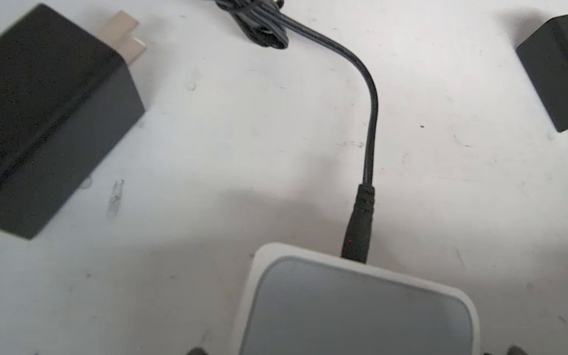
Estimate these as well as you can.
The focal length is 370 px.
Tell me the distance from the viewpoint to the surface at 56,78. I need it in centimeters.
10.4 cm
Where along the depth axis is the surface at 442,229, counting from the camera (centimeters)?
14.2 cm
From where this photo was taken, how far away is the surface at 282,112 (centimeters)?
14.6 cm
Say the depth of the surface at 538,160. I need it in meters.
0.158 m
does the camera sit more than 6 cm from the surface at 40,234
Yes
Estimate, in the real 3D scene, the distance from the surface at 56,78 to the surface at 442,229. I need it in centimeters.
13.3 cm
